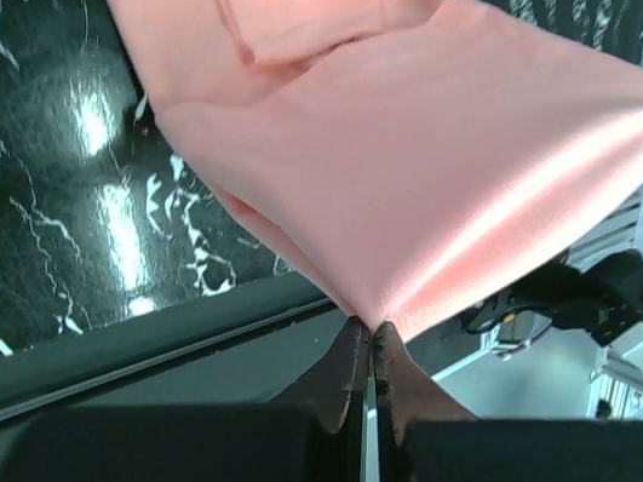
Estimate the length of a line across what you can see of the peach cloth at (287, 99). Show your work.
Actual size: about 25.3 cm
Endpoints: (117, 23), (584, 233)
Apparent size = sqrt((584 - 117)^2 + (233 - 23)^2) = 512 px
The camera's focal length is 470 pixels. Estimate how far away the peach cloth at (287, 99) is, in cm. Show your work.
Depth = focal length * actual size / apparent size = 470 * 25.3 / 512 = 23.2 cm
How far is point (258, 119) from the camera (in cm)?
24.5
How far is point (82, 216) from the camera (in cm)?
25.9
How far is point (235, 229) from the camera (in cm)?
31.9
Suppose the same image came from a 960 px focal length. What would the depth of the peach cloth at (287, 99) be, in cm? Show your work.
Depth = focal length * actual size / apparent size = 960 * 25.3 / 512 = 47.4 cm
